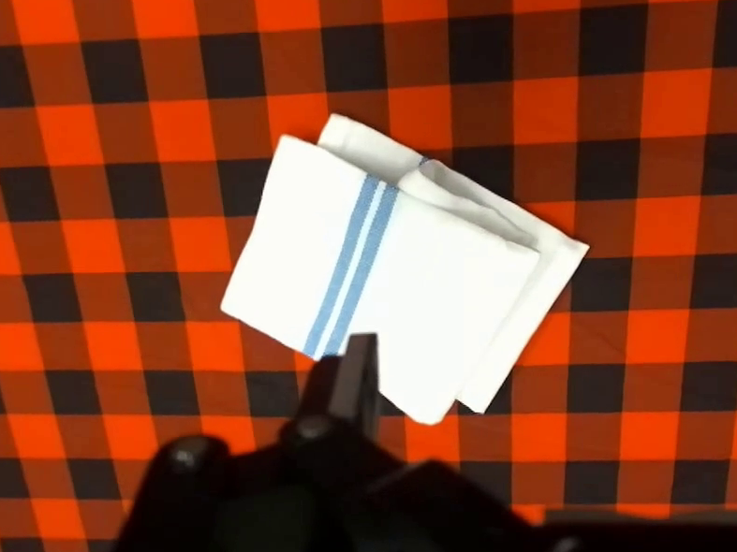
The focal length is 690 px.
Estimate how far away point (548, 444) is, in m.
0.53
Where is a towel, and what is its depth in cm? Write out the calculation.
Pixel: (364, 262)
Edges: (259, 209), (493, 340)
Apparent size = √((493 − 259)² + (340 − 209)²) = 268 px
True size ≈ 18.3 cm
Depth = focal length × true size / apparent size = 690 × 18.3 / 268 = 47.1 cm
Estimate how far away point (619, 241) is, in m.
0.47
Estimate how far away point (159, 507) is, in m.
0.09
